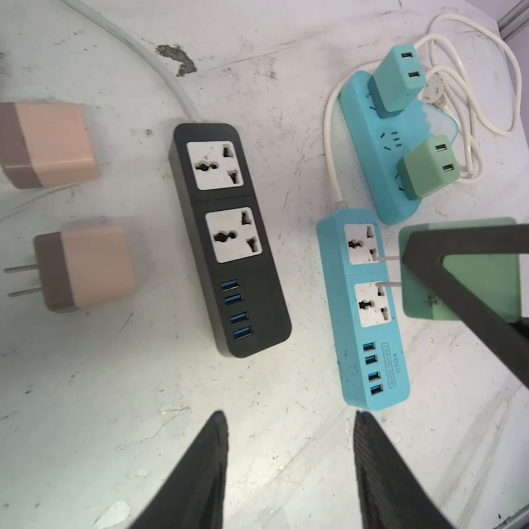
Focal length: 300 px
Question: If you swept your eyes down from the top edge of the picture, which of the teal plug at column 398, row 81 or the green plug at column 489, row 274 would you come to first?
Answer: the teal plug

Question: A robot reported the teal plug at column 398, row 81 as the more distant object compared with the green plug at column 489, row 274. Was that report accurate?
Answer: yes

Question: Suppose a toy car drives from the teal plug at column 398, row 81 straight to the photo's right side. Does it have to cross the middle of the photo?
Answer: no

